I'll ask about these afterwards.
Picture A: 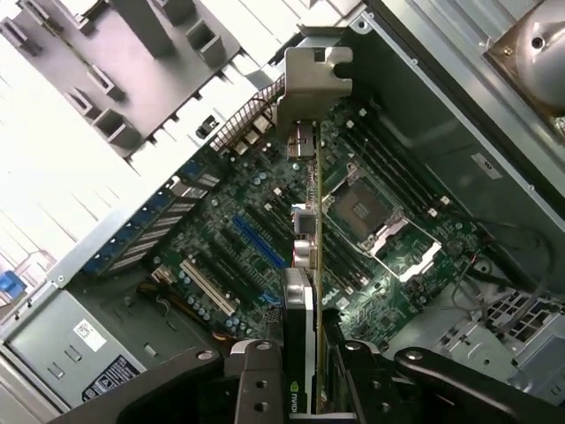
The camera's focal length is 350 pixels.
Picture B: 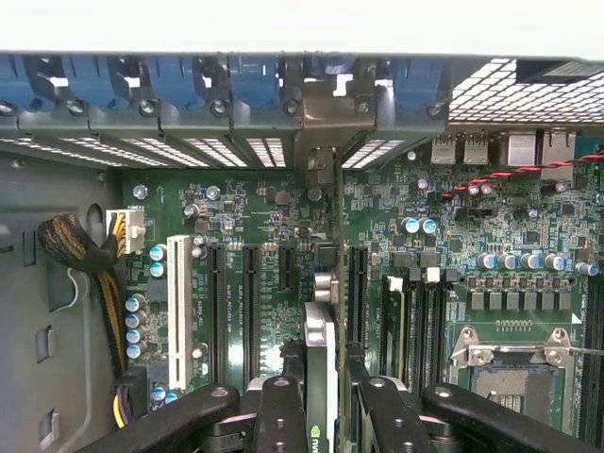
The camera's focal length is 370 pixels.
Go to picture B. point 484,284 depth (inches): 8.6
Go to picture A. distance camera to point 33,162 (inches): 17.4
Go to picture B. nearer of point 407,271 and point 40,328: point 40,328
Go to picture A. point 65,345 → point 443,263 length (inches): 16.0
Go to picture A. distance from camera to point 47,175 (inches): 17.4
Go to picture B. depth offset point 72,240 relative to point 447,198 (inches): -2.0
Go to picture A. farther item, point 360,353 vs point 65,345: point 65,345
